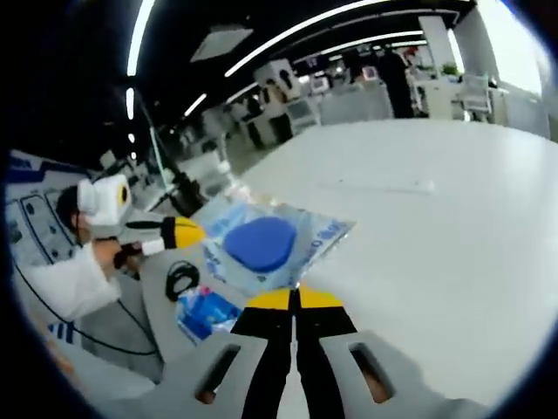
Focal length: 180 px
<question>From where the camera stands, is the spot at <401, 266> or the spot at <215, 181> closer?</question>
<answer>The spot at <401, 266>.</answer>
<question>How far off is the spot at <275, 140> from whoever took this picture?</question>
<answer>About 3.85 m.</answer>
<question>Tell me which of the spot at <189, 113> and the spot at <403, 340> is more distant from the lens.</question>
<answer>The spot at <189, 113>.</answer>
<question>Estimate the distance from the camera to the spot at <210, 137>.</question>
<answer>About 4.02 m.</answer>
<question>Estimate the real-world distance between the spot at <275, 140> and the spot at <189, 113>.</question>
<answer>About 2.27 m.</answer>
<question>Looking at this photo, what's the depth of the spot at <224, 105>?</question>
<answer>About 3.77 m.</answer>
